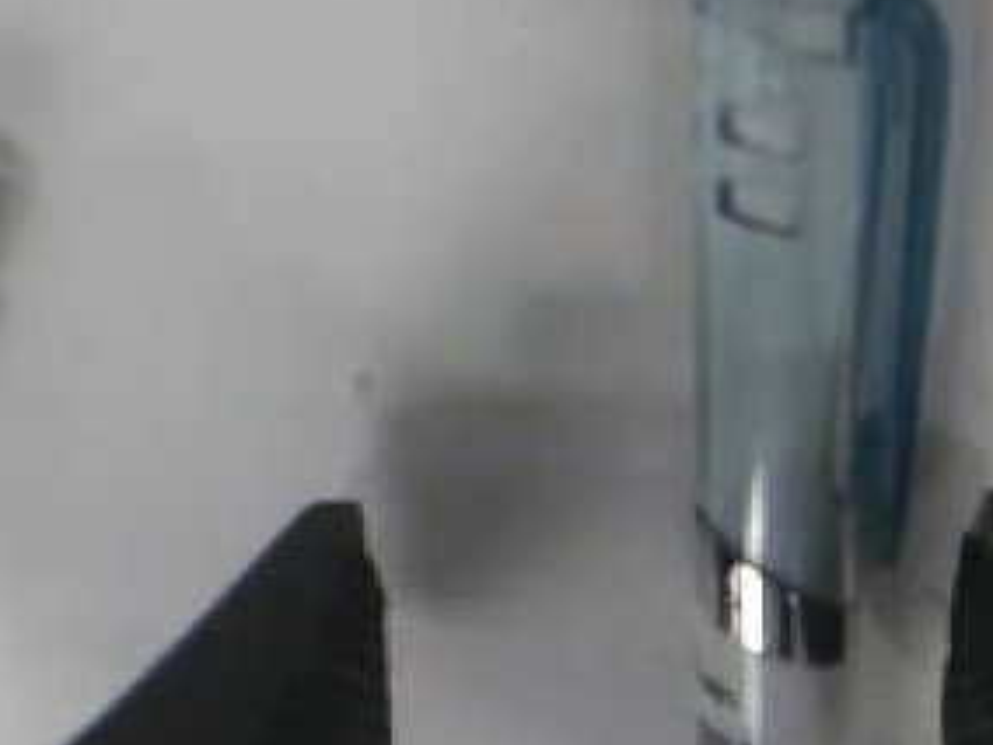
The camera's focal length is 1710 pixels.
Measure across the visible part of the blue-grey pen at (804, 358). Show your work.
Physical span ≈ 1.6 cm
Endpoints: (697, 358), (921, 358)
Apparent span = 921 - 697 = 224 px
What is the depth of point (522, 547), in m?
0.126
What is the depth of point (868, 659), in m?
0.130
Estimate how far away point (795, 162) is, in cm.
10.4
